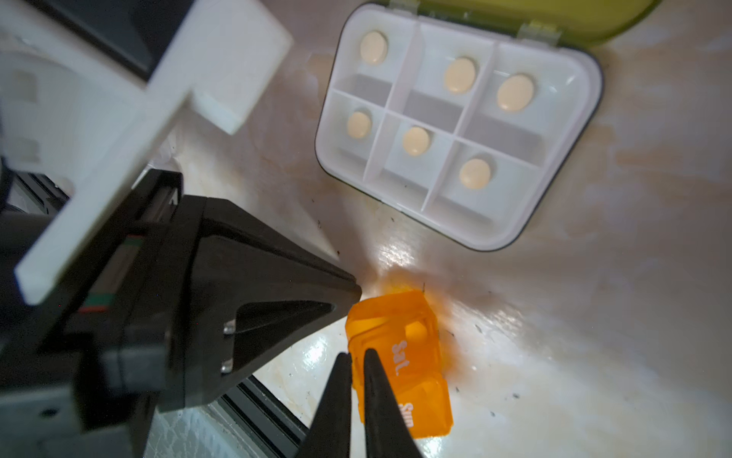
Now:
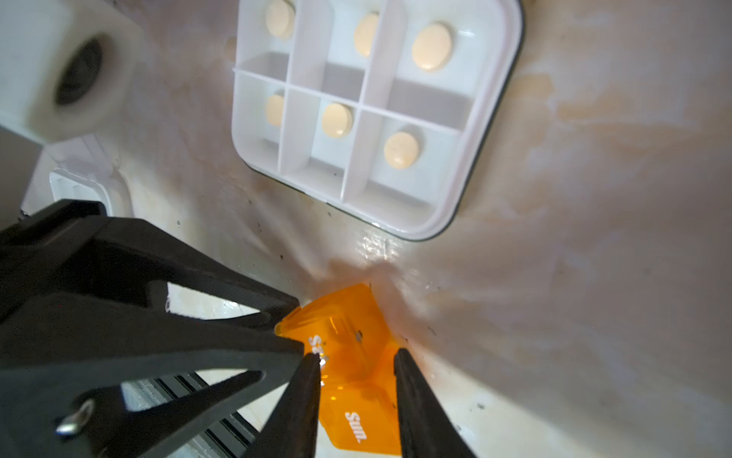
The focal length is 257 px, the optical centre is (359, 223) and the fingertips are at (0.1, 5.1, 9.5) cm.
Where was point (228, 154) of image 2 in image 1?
[296, 156]
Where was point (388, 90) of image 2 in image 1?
[469, 122]
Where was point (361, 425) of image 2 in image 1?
[412, 415]
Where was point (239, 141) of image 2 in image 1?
[321, 148]
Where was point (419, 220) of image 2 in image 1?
[484, 234]
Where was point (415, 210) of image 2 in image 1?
[480, 225]
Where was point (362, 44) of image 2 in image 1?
[451, 82]
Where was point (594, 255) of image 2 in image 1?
[632, 277]
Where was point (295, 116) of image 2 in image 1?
[384, 135]
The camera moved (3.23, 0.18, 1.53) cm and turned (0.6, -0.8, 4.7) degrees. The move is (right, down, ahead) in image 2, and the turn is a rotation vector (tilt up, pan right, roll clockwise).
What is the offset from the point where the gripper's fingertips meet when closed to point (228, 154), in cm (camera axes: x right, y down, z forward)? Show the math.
Match in image 1: (296, 156)
Lens distortion: small
Corrected for the turn = (296, 156) rotated by (-0.6, 0.8, -4.7) degrees = (295, 164)
Disparity in x = 295 - 228 = 67 px
Pixels from centre = 295 - 359 = -64 px
Depth = (focal length · move right - pixels from centre · move ahead) / disparity = (257 · 3.23 - (-64) · 1.53) / 67 = (830.11 - (-97.92)) / 67 = 928.03 / 67 = 13.9 cm
Right of the camera ≈ -7.1 cm
Down from the camera ≈ -3.5 cm
From the fingertips = (right, down, depth) - fingertips = (-7.1, -3.5, 13.9) - (0.1, 5.1, 9.5) = (-7.2, -8.6, 4.4) cm
Between the fingers? no
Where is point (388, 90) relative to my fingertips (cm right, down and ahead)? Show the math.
Match in image 1: (469, 122)
Lens distortion: small
Corrected for the turn = (469, 122) rotated by (-0.6, 0.8, -4.7) degrees = (464, 116)
Disparity in x = 464 - 388 = 76 px
Pixels from centre = 464 - 359 = 105 px
Depth = (focal length · move right - pixels from centre · move ahead) / disparity = (257 · 3.23 - 105 · 1.53) / 76 = (830.11 - 160.65) / 76 = 669.46 / 76 = 8.8 cm
Right of the camera ≈ 1.0 cm
Down from the camera ≈ -4.3 cm
From the fingertips = (right, down, depth) - fingertips = (1.0, -4.3, 8.8) - (0.1, 5.1, 9.5) = (0.9, -9.4, -0.7) cm
Between the fingers? no
